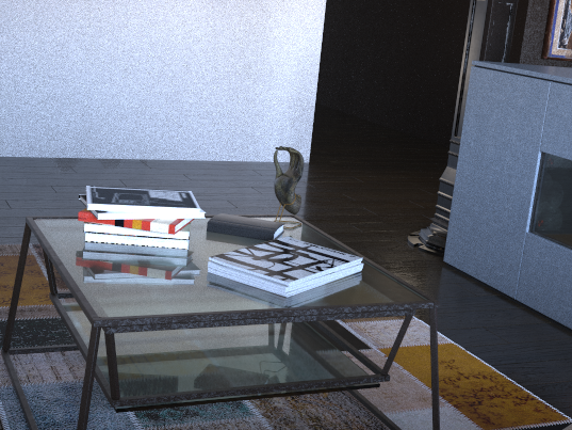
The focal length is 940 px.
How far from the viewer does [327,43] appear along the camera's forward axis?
8.99m

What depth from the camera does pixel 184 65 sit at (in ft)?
17.9

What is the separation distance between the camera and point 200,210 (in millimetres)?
2321

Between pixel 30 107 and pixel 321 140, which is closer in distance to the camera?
pixel 30 107

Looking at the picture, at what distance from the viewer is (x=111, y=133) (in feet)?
17.6

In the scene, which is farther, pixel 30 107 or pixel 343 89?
pixel 343 89

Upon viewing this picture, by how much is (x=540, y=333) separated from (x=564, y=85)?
85 centimetres

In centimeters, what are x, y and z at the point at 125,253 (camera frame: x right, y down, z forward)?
(-37, 9, 218)

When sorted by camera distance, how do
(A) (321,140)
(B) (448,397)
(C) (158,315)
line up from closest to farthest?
1. (C) (158,315)
2. (B) (448,397)
3. (A) (321,140)

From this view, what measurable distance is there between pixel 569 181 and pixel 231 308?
176cm

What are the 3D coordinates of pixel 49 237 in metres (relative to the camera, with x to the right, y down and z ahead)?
(-0.56, 0.05, 2.25)

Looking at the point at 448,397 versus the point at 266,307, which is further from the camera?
the point at 448,397

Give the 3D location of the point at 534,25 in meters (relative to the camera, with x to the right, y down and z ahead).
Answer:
(1.68, -1.28, 6.37)

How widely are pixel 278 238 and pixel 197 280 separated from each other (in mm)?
331

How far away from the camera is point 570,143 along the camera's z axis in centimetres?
320

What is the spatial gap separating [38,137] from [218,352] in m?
3.32

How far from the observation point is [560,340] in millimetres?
3124

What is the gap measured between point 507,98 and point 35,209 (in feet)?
6.73

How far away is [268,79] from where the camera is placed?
5.69 meters

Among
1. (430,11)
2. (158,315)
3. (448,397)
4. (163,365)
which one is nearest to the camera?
(158,315)

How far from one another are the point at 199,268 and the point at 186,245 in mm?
158

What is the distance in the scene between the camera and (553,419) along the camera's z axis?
248 centimetres

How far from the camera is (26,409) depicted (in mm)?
2189
